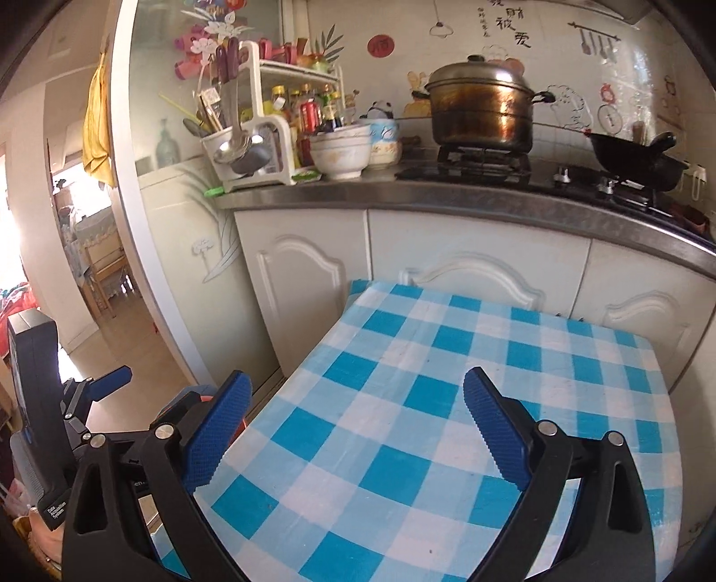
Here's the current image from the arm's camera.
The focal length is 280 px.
When the spot at pixel (124, 297) and the spot at pixel (333, 486) are compared by camera distance, the farther is the spot at pixel (124, 297).
Comparing the spot at pixel (428, 505) with the spot at pixel (461, 295), the nearer to the camera is the spot at pixel (428, 505).
Seen from the camera, the spot at pixel (517, 117) lies at a depth of forty-one centimetres.
When the spot at pixel (292, 365) and the spot at pixel (343, 333) are compared by distance to the camera, the closer is the spot at pixel (343, 333).
